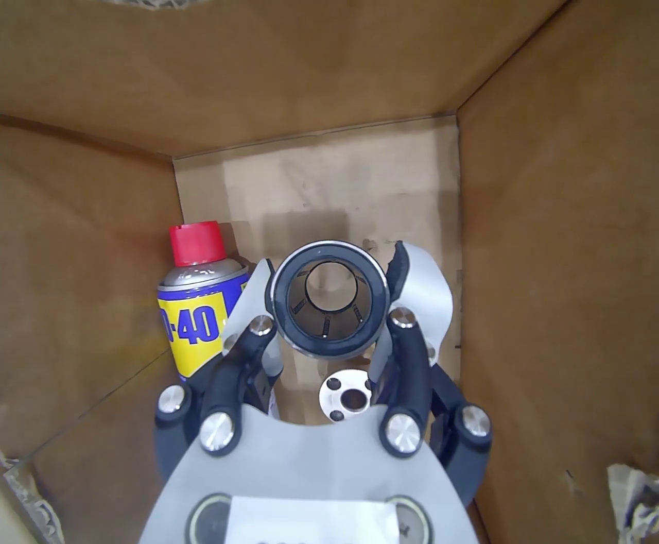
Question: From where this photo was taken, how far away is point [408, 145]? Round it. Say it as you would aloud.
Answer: Seventeen centimetres

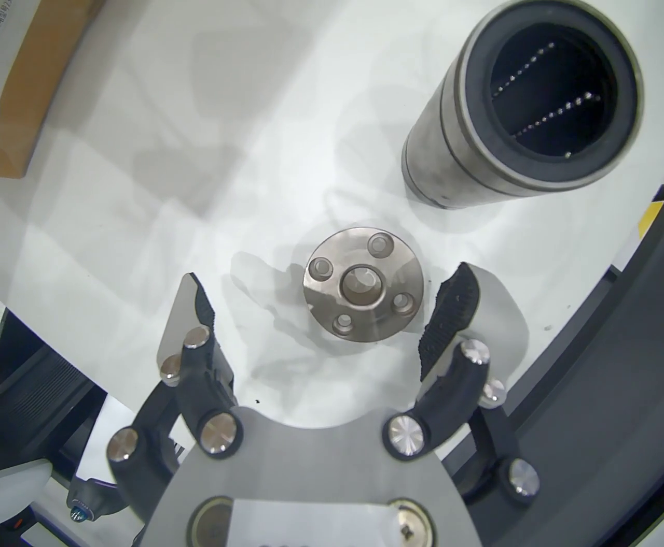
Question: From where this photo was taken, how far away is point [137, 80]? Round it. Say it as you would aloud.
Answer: Fourteen centimetres

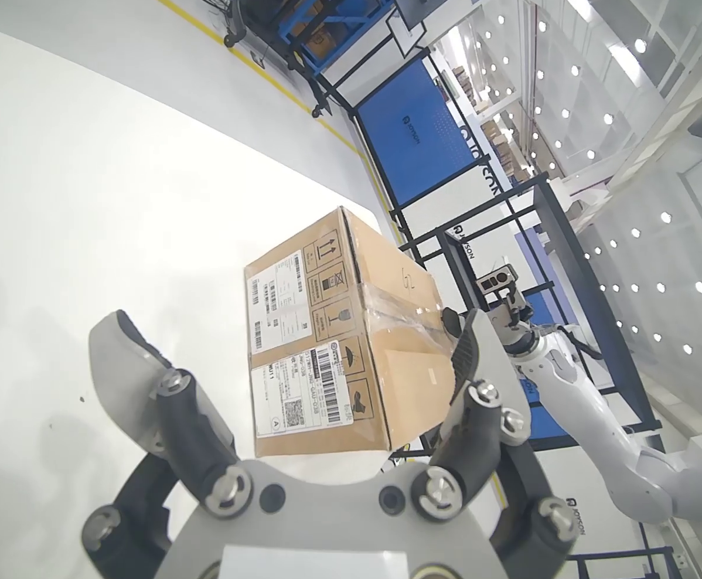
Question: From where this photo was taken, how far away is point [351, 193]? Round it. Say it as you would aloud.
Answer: Two hundred seventy-two centimetres

